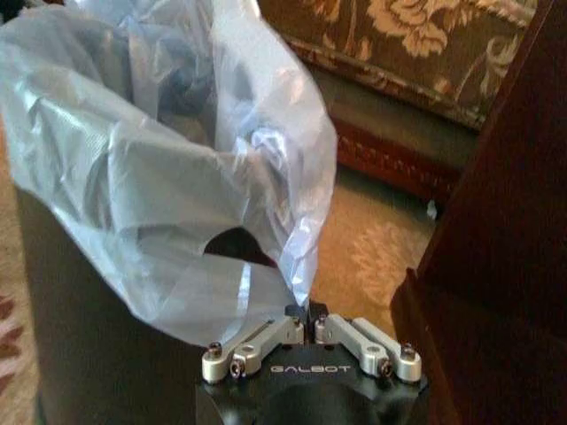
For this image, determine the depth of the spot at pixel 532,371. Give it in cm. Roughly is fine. 43 centimetres
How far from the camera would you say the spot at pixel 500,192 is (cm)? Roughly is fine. 44 centimetres
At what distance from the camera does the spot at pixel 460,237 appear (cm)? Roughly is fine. 48 centimetres
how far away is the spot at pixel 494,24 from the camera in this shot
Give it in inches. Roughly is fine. 24 inches
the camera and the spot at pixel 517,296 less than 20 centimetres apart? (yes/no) No
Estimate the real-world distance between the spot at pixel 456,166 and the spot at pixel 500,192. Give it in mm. 399 millimetres
